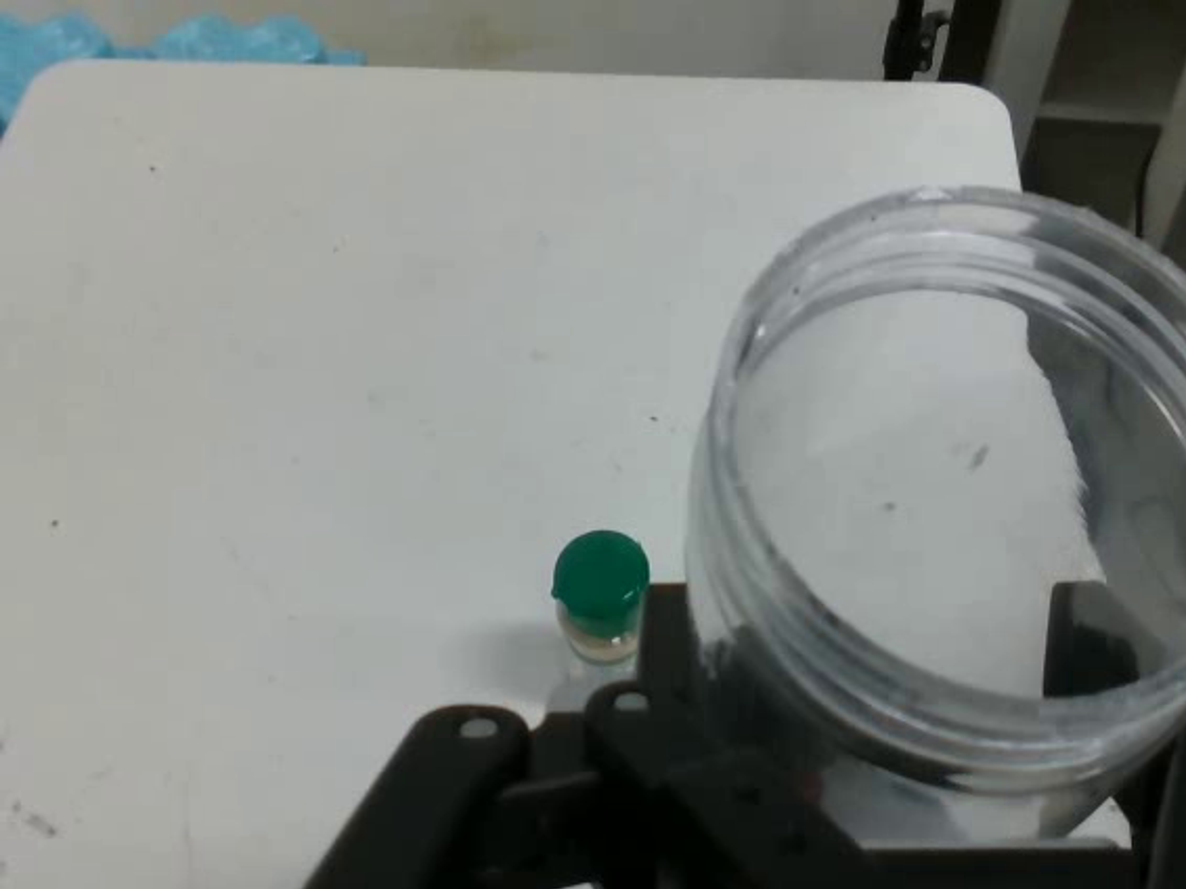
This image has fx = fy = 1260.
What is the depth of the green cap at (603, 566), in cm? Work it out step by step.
Physical span ≈ 3.9 cm
Opposite edges: (584, 630), (614, 532)
Span in the image = √((614 − 584)² + (630 − 532)²) = 102 px
Depth = focal length × physical span / span in the image = 1260 × 3.9 / 102 = 48.2 cm
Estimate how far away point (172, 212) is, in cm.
71.5
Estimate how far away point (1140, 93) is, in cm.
128.9
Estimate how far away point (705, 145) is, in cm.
74.6
